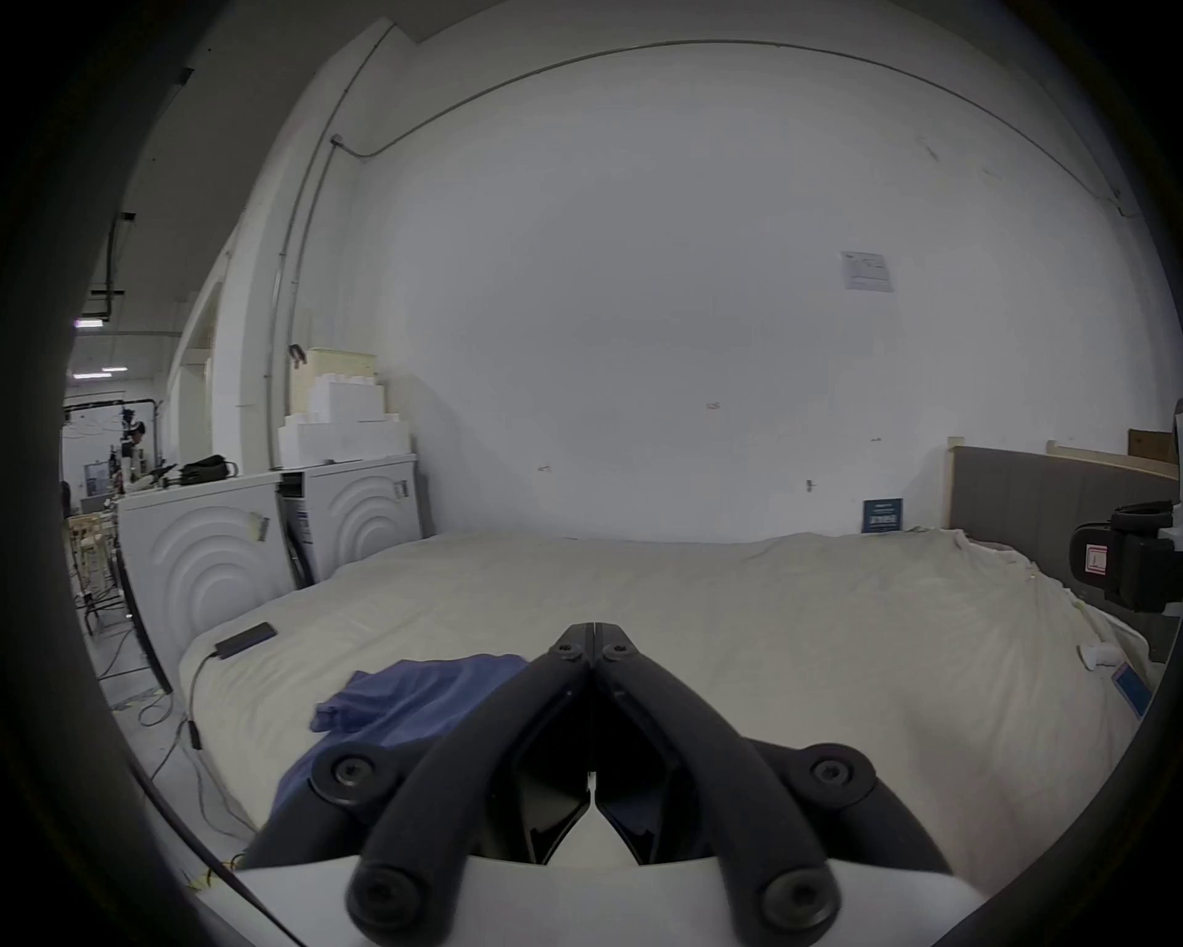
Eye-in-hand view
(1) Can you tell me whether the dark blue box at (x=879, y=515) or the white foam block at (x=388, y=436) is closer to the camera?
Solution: dark blue box
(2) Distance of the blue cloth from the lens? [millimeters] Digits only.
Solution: 381
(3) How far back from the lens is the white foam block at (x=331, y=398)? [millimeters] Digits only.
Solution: 1025
